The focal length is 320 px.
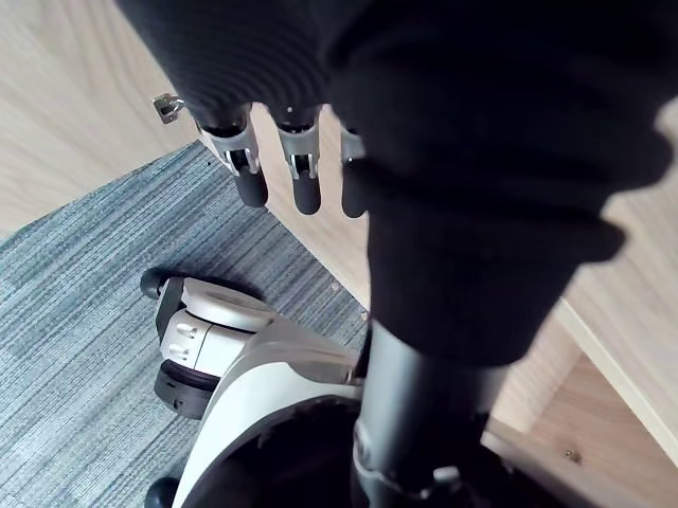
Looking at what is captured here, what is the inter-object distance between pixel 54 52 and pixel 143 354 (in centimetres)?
42.7

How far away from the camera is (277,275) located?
58.0 centimetres

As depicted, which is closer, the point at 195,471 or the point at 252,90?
the point at 252,90

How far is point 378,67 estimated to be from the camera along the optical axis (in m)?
0.043

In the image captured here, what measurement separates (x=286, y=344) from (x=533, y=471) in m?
0.165

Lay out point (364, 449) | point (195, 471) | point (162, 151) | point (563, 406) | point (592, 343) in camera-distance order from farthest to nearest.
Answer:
point (563, 406) → point (162, 151) → point (592, 343) → point (195, 471) → point (364, 449)

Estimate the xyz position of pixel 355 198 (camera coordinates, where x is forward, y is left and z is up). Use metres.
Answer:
(0.055, -0.001, 0.011)

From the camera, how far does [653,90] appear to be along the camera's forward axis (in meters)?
0.040

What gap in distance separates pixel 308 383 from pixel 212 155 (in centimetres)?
54.5

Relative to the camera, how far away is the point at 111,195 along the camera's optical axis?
51.6cm

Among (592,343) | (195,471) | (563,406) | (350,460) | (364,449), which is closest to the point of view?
(364,449)

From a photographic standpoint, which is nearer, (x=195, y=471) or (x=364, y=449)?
(x=364, y=449)

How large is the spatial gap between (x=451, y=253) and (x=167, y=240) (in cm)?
58.3

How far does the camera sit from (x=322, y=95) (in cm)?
6.4

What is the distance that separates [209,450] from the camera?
0.123 metres

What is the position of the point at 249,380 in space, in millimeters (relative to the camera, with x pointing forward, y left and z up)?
(145, 45, -53)

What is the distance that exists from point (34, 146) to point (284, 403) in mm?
391

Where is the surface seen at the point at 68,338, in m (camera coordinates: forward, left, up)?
(0.492, 0.430, -0.115)

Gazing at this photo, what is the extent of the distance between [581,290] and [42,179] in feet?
1.751

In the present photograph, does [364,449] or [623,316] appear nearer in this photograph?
[364,449]

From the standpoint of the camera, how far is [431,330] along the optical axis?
0.052 metres

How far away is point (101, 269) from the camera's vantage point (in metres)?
0.508

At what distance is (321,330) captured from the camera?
600 mm
